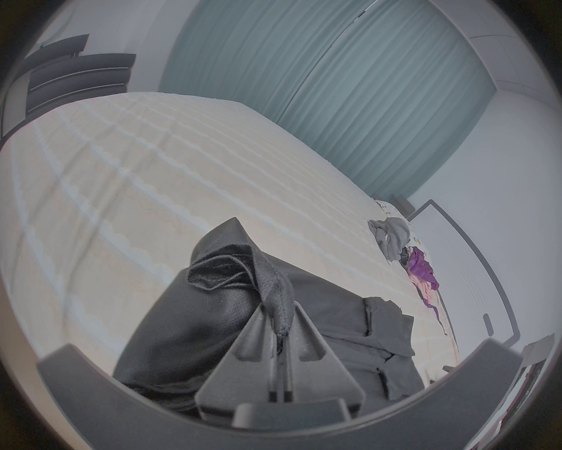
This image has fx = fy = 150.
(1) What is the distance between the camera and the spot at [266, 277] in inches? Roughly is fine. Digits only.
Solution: 4
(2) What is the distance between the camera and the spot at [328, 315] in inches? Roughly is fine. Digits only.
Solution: 7
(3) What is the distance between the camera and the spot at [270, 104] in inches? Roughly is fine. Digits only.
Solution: 48
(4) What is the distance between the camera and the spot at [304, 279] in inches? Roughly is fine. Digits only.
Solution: 8
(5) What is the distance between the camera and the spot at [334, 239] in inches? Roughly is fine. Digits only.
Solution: 13
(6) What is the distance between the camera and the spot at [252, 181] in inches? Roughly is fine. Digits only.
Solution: 12
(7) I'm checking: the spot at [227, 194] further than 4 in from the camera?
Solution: Yep.
